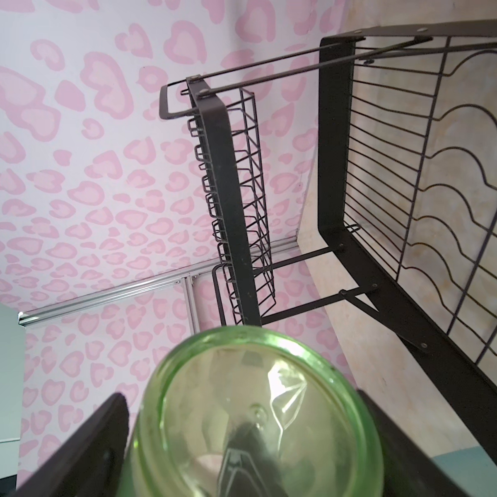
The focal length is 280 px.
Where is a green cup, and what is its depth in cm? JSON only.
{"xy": [254, 420], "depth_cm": 7.8}
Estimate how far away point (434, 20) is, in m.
0.271
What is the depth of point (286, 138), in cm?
60.6
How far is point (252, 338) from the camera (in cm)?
8.9
